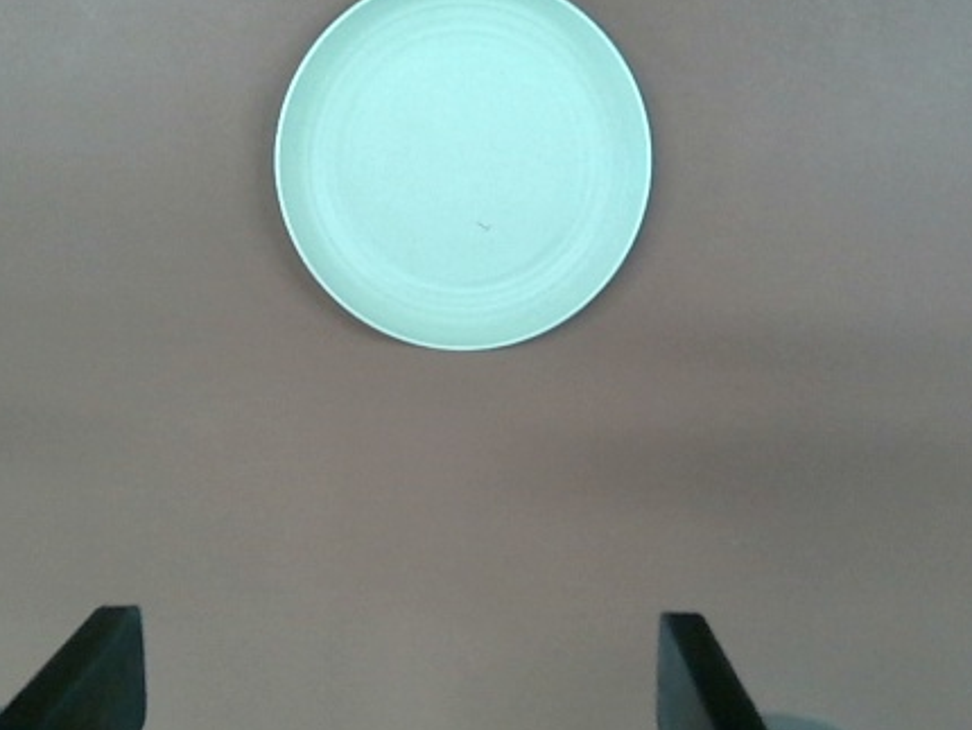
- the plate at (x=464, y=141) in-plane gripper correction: right by 13 mm, up by 121 mm
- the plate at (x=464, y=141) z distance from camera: 540 mm
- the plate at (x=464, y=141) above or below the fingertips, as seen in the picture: above
